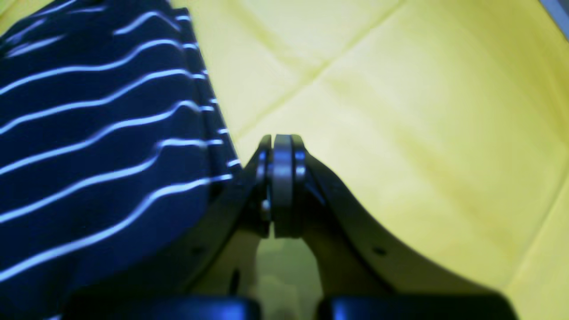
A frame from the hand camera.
**How far off is the spot at pixel [311, 129] from whoever took this picture?**
About 8.6 inches.

**Check which of the spot at pixel [531, 27] and the spot at pixel [128, 90] is farther from the camera.**
The spot at pixel [531, 27].

**Which is the more distant of the spot at pixel [67, 64] and the spot at pixel [422, 220]?**
The spot at pixel [422, 220].

**What's the spatial distance between the spot at pixel [311, 129] and the spot at pixel [555, 220]?**
About 10.4 inches.

